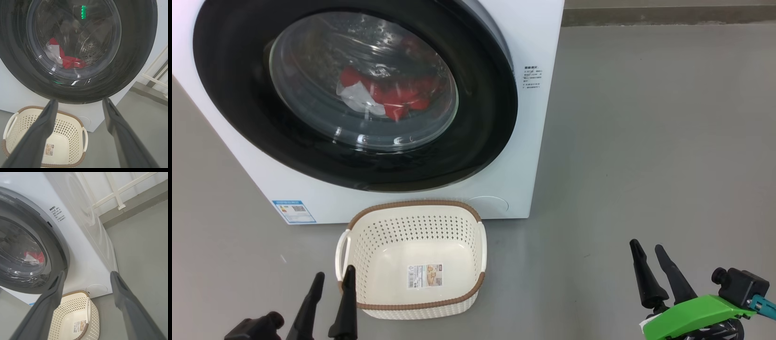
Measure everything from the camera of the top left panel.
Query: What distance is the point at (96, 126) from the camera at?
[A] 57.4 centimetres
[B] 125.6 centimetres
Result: [A]
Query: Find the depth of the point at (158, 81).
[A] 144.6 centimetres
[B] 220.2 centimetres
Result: [A]
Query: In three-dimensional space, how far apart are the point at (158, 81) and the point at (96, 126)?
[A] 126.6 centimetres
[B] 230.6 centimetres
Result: [A]
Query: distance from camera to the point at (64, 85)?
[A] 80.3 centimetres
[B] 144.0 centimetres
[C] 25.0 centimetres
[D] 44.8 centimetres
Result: [D]
